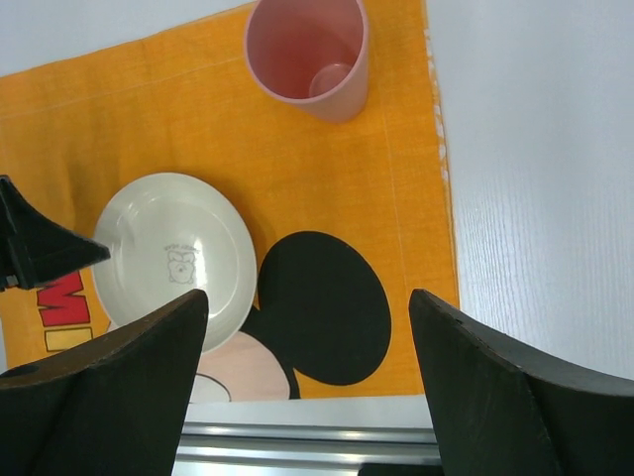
<question>Left/right offset of the plate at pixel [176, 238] with respect to the end effector (metres)? A rough figure will do.</question>
<answer>0.15m to the left</answer>
<question>How far away from the viewer does the plate sit (metres)? A rough figure will do.</question>
<answer>0.43m</answer>
<question>What's the remaining forward stroke to the pink cup (metres)? A rough figure will do.</question>
<answer>0.26m</answer>
